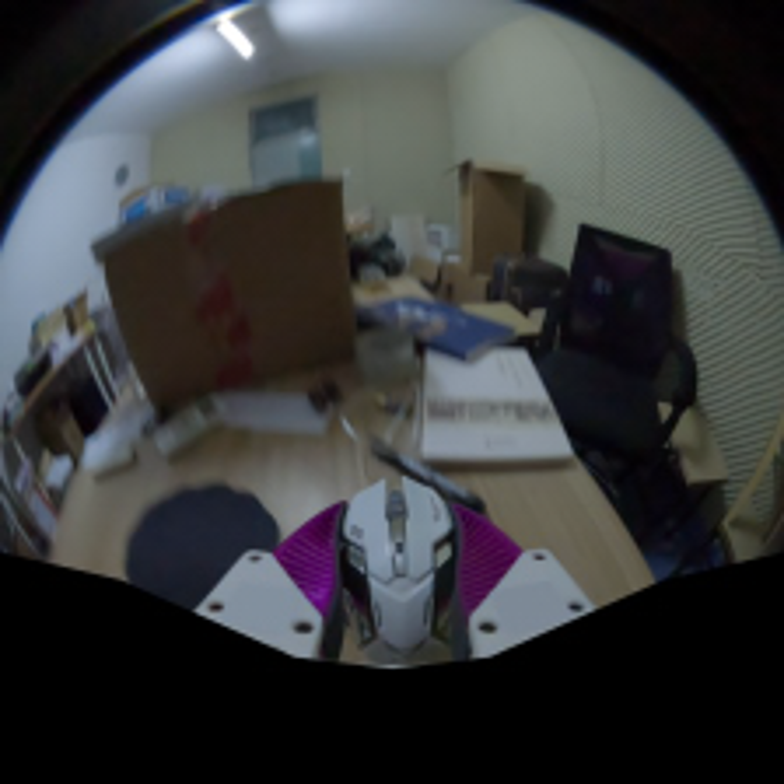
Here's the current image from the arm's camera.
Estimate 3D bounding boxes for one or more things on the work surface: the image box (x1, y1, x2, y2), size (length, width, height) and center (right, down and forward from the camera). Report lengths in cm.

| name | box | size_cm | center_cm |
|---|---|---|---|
| black pen | [371, 438, 486, 514] | [14.6, 1.9, 1.5] | [3.2, 8.7, 30.4] |

